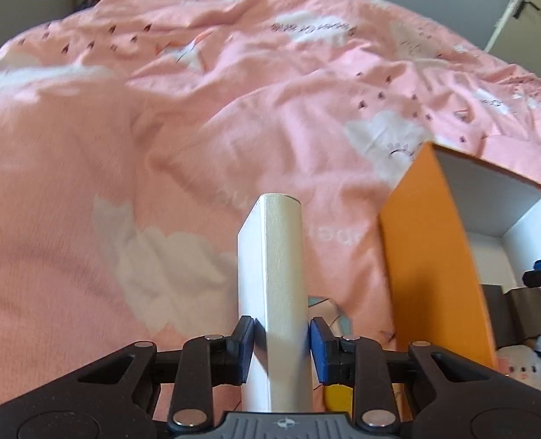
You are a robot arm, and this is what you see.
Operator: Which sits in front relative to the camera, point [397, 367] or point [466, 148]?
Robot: point [397, 367]
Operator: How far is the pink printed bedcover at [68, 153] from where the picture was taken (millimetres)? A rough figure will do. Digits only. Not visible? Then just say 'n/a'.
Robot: 199
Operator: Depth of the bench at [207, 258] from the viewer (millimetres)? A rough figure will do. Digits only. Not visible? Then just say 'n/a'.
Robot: n/a
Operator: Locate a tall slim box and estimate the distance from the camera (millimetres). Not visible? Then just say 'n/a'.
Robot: [279, 286], 137 millimeters
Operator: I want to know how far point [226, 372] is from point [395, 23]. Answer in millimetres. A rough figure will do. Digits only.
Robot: 910
